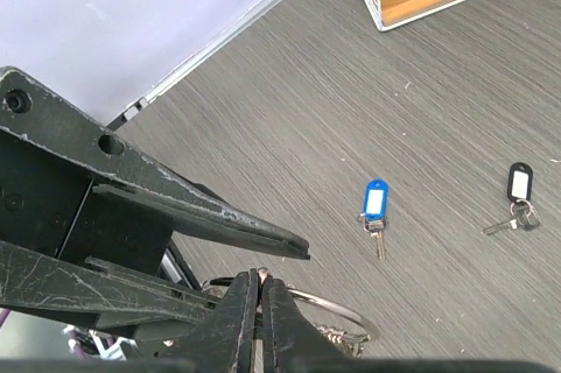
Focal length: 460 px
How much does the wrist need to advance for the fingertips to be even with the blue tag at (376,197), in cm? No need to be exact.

I'd say 26cm.

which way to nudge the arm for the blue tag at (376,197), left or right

Easy: right.

